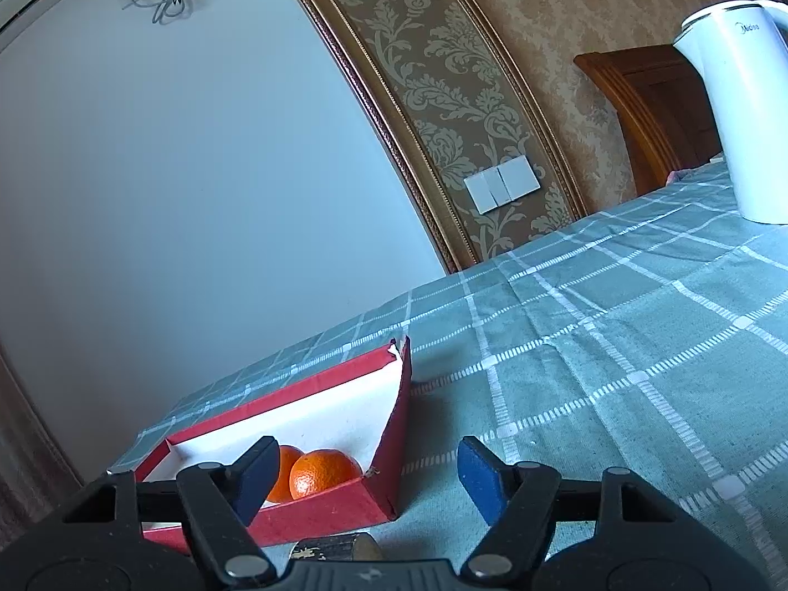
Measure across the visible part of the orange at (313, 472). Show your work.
Physical span: about 3.8 cm
Opposite edges: (289, 482), (350, 458)
Span in pixels = sqrt((350 - 289)^2 + (482 - 458)^2) = 66 px
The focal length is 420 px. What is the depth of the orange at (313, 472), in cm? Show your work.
Depth = focal length * physical span / span in pixels = 420 * 3.8 / 66 = 24.2 cm
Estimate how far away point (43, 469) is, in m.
0.917
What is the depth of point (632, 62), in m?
0.800
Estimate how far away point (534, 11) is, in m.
0.811
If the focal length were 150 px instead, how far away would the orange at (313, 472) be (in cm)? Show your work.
Depth = focal length * physical span / span in pixels = 150 * 3.8 / 66 = 8.6 cm
